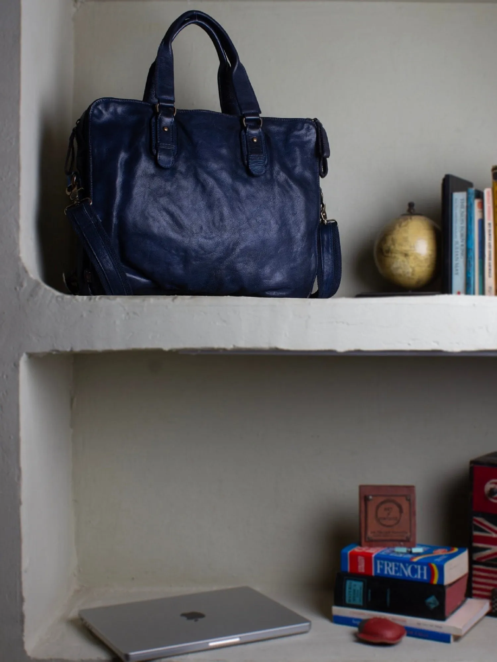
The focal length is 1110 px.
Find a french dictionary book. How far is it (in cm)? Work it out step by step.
Location: (407, 562)
Endpoints: (341, 559), (467, 564)
Apparent span = √((467 − 341)² + (564 − 559)²) = 126 px
True span ≈ 19.3 cm
Distance from the camera = focal length × true span ÷ apparent span = 1110 × 19.3 ÷ 126 = 170.0 cm
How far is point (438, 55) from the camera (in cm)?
192.9
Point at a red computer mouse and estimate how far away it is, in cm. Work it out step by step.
Location: (380, 631)
Endpoints: (357, 630), (405, 633)
Apparent span = √((405 − 357)² + (633 − 630)²) = 48 px
True span ≈ 7.0 cm
Distance from the camera = focal length × true span ÷ apparent span = 1110 × 7.0 ÷ 48 = 161.9 cm
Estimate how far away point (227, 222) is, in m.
1.643
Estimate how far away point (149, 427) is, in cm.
191.2
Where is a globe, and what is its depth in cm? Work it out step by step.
Location: (407, 250)
Endpoints: (403, 286), (413, 203)
Apparent span = √((413 − 403)² + (286 − 203)²) = 84 px
True span ≈ 13.5 cm
Distance from the camera = focal length × true span ÷ apparent span = 1110 × 13.5 ÷ 84 = 178.4 cm
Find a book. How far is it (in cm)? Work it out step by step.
Location: (422, 624)
Endpoints: (333, 619), (479, 620)
Apparent span = √((479 − 333)² + (620 − 619)²) = 146 px
True span ≈ 22.0 cm
Distance from the camera = focal length × true span ÷ apparent span = 1110 × 22.0 ÷ 146 = 167.3 cm
